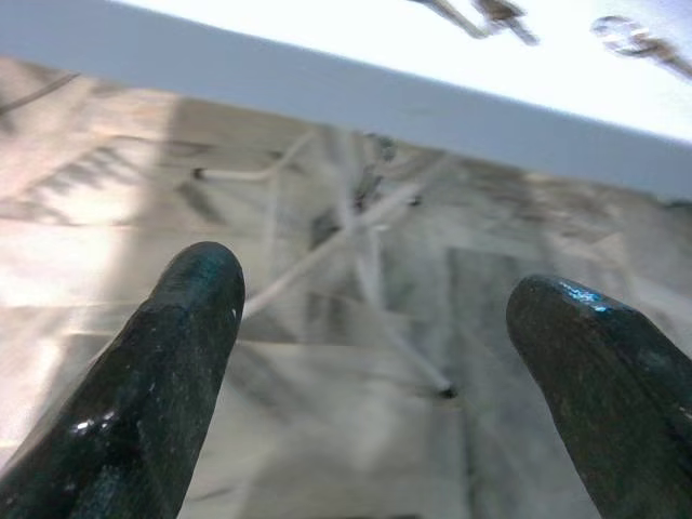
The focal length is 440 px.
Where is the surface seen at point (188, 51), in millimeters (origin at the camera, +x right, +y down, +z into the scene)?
(-73, -95, 199)

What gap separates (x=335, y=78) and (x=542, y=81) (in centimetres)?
12.3

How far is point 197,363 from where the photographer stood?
7.5cm

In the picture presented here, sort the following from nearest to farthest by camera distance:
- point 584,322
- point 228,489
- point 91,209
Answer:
1. point 584,322
2. point 228,489
3. point 91,209

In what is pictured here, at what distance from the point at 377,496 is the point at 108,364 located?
2.862ft

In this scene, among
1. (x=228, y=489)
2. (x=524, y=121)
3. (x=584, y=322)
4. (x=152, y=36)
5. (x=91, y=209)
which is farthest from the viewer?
(x=91, y=209)

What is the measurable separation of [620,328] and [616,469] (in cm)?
2.4

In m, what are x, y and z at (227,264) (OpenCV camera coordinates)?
(-0.027, 0.001, 0.098)

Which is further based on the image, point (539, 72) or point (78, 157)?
point (78, 157)

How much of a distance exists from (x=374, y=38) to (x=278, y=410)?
75.6cm

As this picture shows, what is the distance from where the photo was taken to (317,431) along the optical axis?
84.6 centimetres

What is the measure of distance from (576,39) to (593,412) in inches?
12.64

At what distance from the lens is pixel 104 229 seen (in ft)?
3.10

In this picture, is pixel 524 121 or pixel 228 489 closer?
pixel 524 121

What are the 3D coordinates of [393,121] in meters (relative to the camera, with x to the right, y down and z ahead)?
(0.023, -0.074, 0.235)

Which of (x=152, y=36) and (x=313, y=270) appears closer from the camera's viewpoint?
(x=152, y=36)

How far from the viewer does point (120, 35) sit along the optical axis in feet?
0.63

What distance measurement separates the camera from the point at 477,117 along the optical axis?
236mm

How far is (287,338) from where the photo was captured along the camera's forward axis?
0.92 meters

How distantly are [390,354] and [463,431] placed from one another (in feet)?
0.71

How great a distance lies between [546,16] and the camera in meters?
0.32

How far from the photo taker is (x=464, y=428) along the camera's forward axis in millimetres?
917

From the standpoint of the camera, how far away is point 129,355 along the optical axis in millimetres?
63
